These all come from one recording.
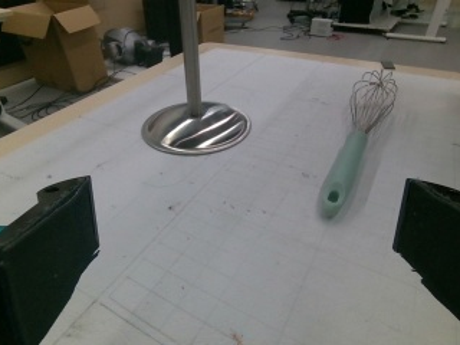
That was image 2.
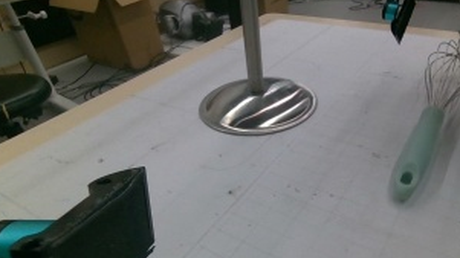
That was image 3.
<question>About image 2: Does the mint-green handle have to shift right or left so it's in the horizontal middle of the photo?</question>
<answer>left</answer>
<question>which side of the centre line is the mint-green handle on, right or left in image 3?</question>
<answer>right</answer>
